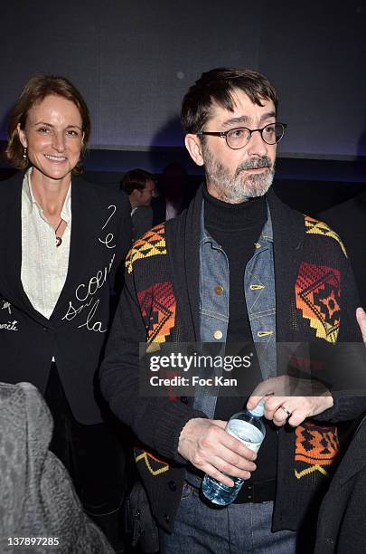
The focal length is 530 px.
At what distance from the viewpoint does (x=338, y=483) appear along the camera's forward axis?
106 cm

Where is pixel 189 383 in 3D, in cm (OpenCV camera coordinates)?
(2, 29, 146)

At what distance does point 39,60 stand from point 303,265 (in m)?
5.65

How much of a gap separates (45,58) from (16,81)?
1.40 ft

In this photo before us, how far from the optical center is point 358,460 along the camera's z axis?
1039 millimetres

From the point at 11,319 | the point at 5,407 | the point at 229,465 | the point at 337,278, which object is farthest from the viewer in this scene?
the point at 11,319

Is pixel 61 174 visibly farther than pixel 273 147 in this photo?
Yes

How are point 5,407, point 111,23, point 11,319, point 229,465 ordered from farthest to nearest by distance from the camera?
point 111,23 → point 11,319 → point 229,465 → point 5,407

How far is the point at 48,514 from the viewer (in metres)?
0.68

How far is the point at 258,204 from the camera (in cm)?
165

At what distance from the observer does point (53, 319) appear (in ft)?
6.95

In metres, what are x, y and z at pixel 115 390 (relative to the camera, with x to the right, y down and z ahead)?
(-0.19, 0.32, 1.52)

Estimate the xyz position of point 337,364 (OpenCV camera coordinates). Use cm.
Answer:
(42, 23, 144)

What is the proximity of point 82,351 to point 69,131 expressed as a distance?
0.94m

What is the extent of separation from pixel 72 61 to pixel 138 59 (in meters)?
0.78

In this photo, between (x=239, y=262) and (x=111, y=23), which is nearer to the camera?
(x=239, y=262)

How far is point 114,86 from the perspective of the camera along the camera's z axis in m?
6.43

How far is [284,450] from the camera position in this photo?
145 centimetres

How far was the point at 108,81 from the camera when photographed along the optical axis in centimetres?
640

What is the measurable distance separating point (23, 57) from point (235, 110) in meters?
5.31

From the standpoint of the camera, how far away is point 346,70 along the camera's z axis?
22.0 feet

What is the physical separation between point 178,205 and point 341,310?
2596 mm

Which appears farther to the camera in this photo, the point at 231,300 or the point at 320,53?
the point at 320,53
